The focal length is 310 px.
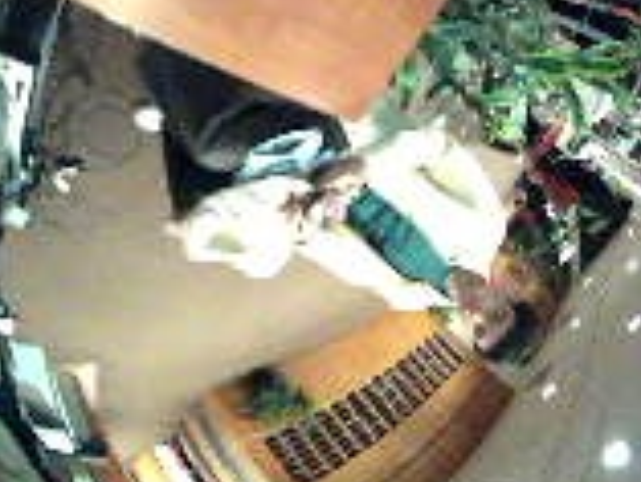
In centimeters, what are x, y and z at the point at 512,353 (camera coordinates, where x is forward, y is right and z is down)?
(73.0, 45.1, 33.0)

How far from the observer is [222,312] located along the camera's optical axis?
2.756m

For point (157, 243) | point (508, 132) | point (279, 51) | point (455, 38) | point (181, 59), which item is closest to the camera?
point (279, 51)

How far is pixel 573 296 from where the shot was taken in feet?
16.742

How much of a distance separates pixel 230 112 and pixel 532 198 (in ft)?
20.429

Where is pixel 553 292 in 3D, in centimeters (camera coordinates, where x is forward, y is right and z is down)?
(580.3, 472.3, 157.0)

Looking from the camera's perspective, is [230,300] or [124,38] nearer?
[124,38]

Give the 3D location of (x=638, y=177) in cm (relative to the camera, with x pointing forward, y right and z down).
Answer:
(350.7, 522.4, -37.4)

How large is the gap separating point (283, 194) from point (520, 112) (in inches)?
25.22

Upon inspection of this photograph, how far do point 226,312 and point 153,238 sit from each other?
129.6 centimetres

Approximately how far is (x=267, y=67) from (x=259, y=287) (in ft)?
8.271

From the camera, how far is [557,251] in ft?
19.407

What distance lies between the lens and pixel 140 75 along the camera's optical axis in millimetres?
713

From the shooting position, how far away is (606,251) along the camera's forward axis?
450.9 centimetres

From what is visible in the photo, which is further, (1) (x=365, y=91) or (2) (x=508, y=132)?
(2) (x=508, y=132)

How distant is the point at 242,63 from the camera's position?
32.4 centimetres

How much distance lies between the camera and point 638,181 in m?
3.487

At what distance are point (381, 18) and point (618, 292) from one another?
6.389 meters

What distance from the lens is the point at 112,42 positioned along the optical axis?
76.2cm

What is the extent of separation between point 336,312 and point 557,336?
4288 mm

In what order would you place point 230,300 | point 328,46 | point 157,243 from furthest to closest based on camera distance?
point 230,300, point 157,243, point 328,46

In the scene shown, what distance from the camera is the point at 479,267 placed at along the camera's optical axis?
0.872m

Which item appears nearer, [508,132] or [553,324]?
[508,132]
